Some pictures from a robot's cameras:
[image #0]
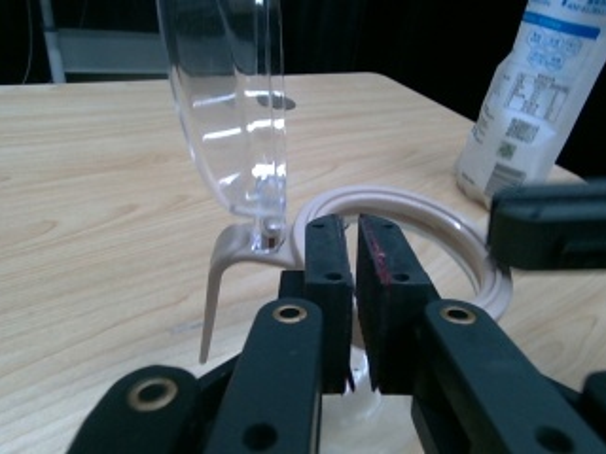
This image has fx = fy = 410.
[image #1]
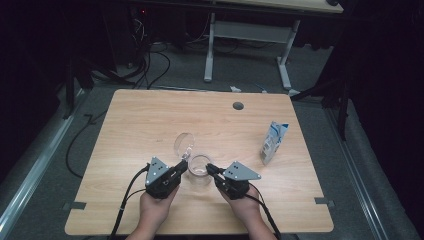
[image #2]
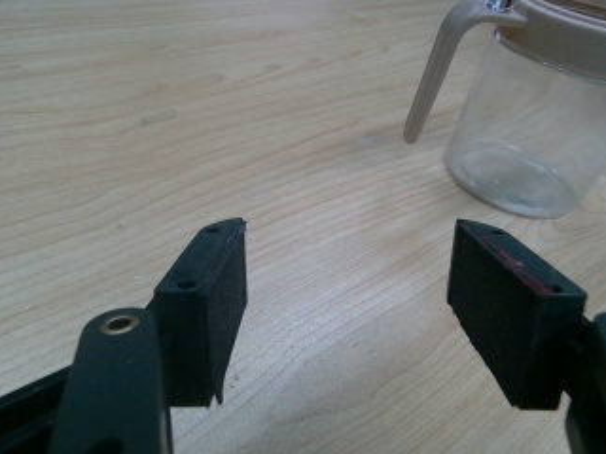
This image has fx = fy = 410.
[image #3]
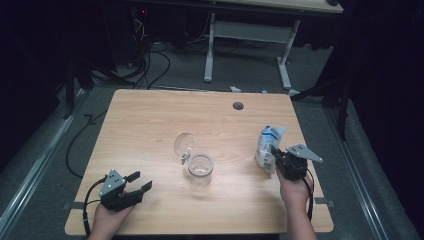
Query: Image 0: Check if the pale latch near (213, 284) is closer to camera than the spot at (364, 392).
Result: Yes.
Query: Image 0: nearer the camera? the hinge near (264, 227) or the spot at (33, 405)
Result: hinge near (264, 227)
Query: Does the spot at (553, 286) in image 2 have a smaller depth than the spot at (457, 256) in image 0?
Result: Yes.
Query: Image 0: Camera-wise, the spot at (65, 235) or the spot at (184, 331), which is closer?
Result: spot at (184, 331)
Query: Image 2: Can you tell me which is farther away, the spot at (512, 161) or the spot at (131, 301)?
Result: spot at (512, 161)
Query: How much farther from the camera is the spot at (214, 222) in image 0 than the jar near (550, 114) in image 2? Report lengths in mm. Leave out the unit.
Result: 107
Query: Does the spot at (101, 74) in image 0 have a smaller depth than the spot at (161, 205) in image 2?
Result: No.
